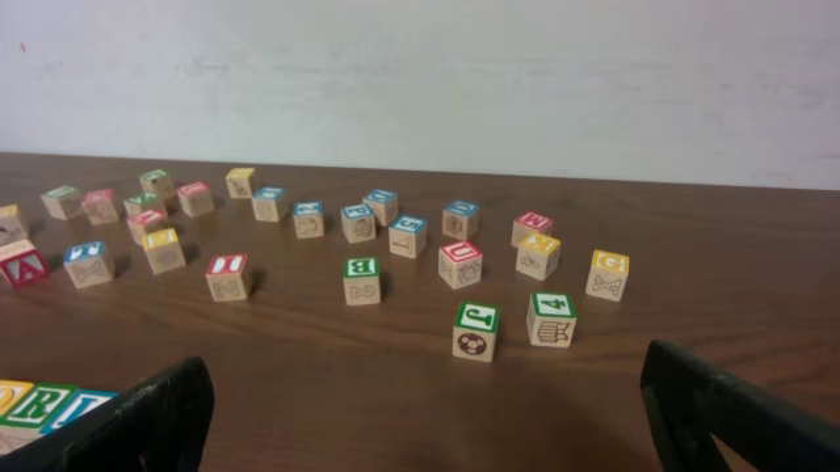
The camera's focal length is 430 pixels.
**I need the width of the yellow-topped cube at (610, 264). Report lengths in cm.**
2.9

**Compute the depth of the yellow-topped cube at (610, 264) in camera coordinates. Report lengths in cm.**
36.9

